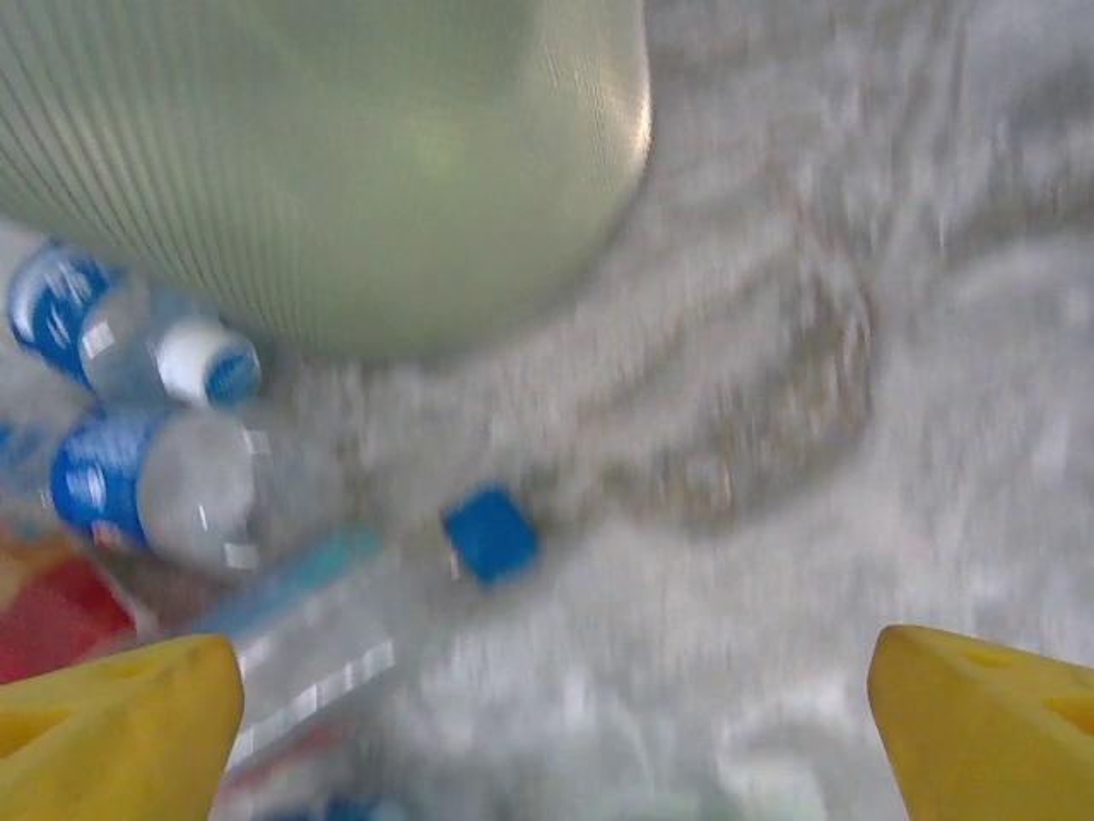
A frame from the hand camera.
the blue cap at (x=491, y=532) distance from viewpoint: 22 centimetres.
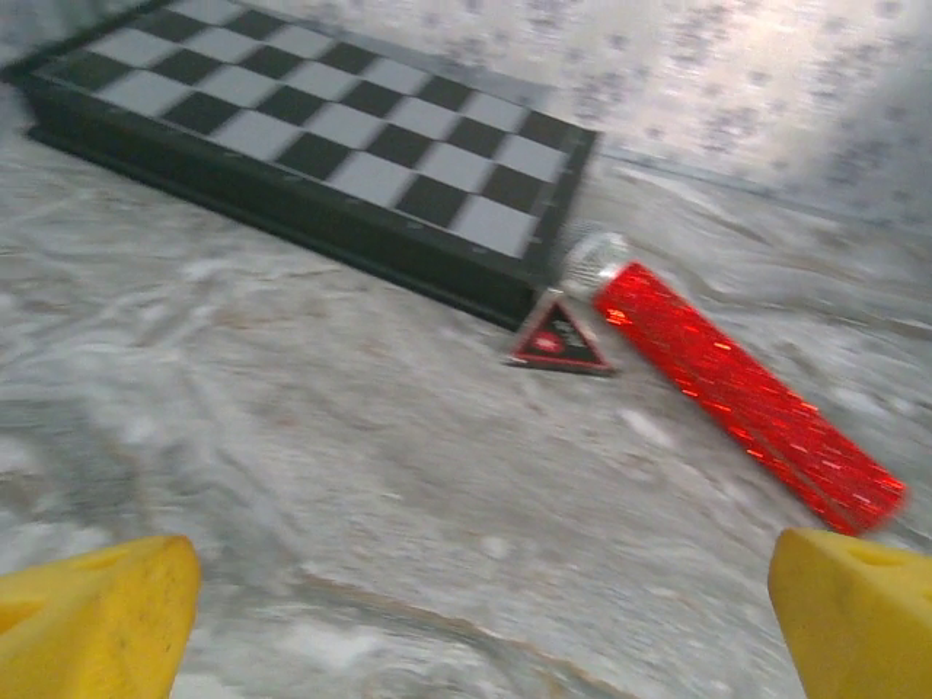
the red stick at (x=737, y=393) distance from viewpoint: 30 centimetres.
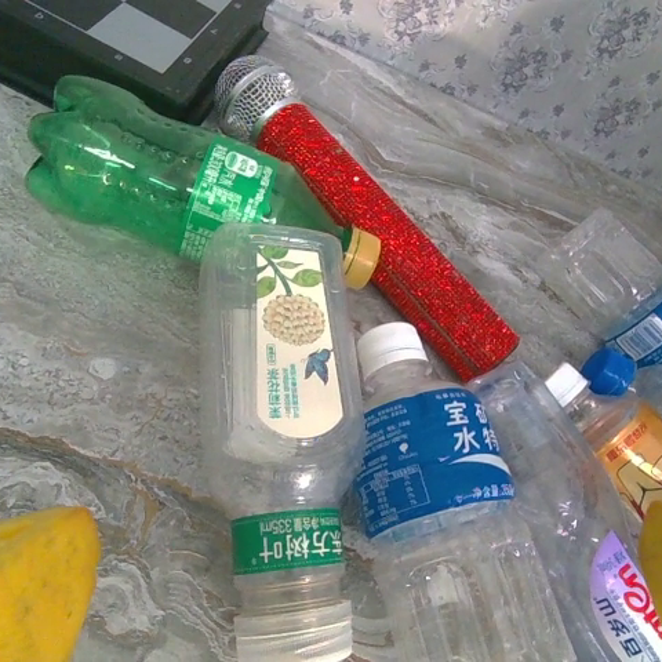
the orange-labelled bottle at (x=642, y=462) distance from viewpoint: 26 centimetres.
